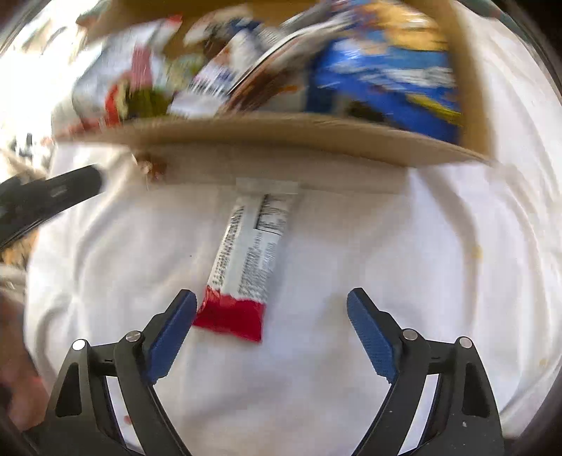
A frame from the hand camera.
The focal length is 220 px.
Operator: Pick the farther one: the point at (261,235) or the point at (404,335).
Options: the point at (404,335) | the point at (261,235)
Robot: the point at (261,235)
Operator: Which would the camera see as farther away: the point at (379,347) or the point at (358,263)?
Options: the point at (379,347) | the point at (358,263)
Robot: the point at (358,263)
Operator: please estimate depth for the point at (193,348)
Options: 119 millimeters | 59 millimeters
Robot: 119 millimeters
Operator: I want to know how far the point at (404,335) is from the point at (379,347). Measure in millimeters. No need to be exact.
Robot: 11 millimeters
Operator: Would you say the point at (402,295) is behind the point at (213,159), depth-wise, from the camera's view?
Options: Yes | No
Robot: No
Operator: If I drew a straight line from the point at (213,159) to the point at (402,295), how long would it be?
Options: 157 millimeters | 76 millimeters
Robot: 157 millimeters
